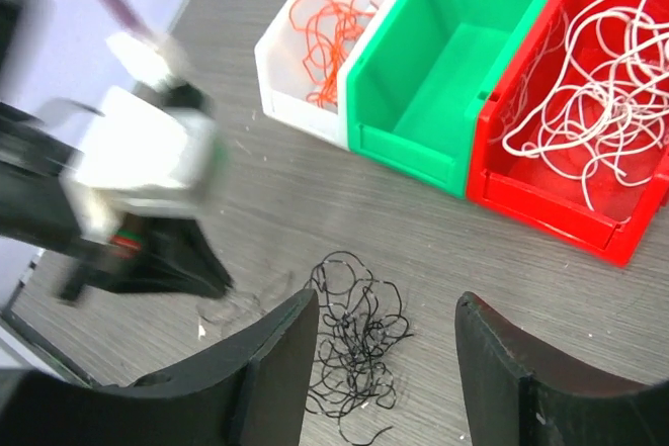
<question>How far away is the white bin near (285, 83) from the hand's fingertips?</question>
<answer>~35.7 cm</answer>
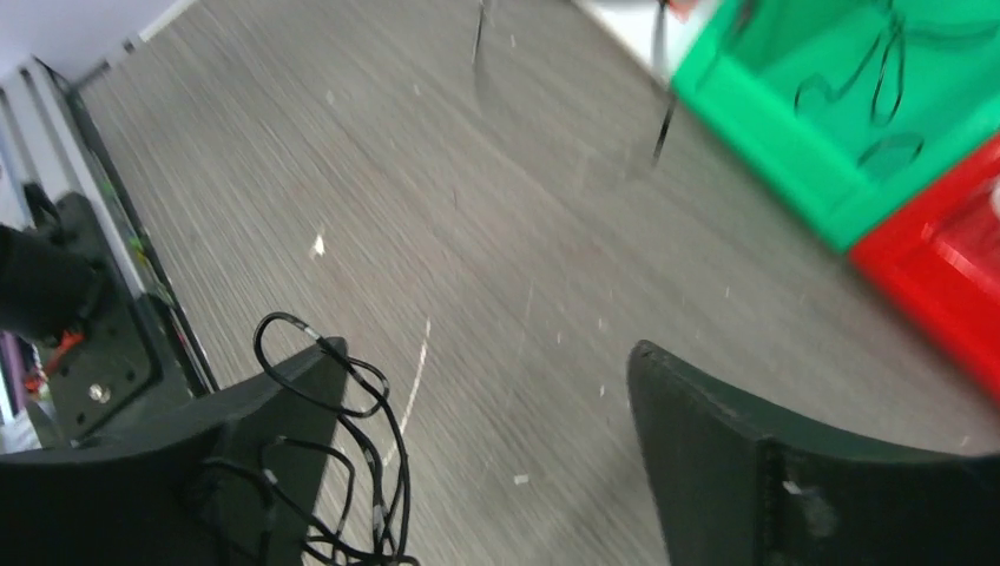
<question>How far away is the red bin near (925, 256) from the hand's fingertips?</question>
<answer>~17.8 cm</answer>
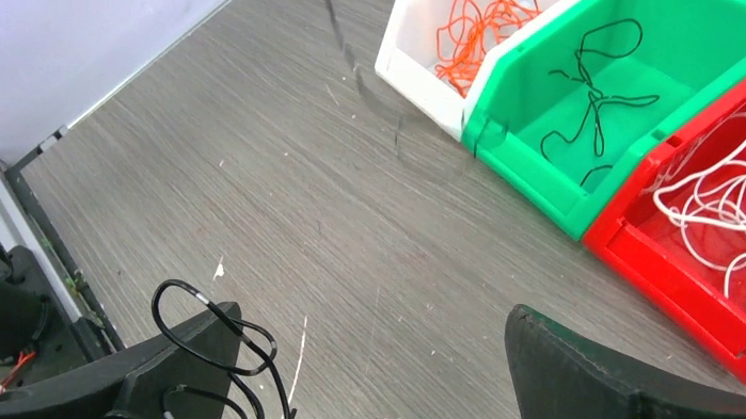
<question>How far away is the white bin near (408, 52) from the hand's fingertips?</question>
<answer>~33.1 cm</answer>
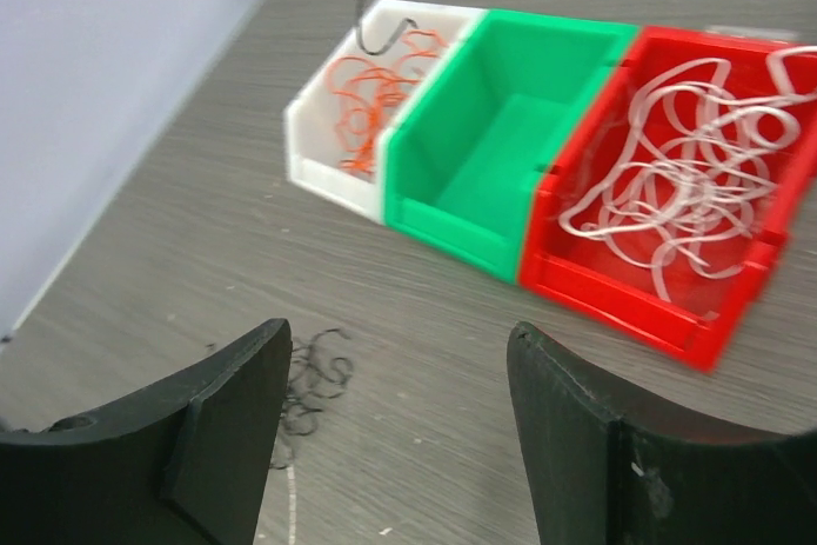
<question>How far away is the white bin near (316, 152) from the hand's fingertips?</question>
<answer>~34.4 cm</answer>
